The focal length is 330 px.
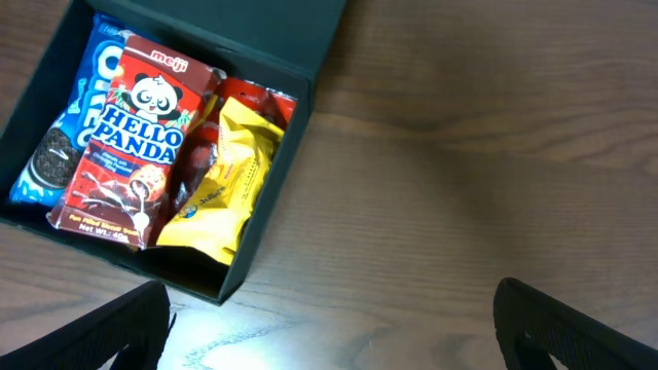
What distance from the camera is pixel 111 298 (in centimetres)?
30.4

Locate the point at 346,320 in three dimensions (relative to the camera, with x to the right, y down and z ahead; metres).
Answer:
(0.020, 0.129, 0.313)

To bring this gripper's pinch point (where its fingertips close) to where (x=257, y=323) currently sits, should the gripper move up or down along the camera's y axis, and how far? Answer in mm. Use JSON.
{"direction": "down", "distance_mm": 95}

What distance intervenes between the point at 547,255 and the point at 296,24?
322 mm

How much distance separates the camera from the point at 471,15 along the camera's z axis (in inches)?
13.95

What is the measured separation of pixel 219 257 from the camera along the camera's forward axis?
0.804 ft

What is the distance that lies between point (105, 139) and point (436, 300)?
0.308m

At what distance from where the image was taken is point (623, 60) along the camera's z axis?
0.359m

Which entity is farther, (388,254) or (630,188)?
(630,188)

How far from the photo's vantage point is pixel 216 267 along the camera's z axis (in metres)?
0.292

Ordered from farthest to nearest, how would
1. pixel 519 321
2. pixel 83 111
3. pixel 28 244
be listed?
pixel 28 244 → pixel 83 111 → pixel 519 321

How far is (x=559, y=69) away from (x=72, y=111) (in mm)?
462

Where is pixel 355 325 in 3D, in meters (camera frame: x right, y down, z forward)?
(0.027, 0.133, 0.313)

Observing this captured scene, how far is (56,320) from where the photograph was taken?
29.9 cm

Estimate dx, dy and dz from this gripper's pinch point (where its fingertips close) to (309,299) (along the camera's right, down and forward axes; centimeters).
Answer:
(-1.5, 7.4, 21.9)

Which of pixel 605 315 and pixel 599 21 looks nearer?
pixel 605 315

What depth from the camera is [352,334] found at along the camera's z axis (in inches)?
12.29

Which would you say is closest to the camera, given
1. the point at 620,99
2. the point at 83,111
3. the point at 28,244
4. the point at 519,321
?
the point at 519,321

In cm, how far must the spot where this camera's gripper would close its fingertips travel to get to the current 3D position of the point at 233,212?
16.0

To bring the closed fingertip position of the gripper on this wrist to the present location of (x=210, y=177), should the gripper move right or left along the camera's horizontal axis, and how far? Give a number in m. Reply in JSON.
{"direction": "left", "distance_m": 0.084}

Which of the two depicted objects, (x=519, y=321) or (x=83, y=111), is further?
(x=83, y=111)

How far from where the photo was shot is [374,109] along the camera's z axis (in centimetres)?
33.6

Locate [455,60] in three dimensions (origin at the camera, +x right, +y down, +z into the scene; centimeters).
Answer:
(13.6, -12.9, 34.7)

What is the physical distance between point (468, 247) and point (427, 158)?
0.096m

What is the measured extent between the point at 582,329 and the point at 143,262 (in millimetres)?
276

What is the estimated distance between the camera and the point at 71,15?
0.252 metres

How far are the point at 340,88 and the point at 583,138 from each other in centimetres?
25.9
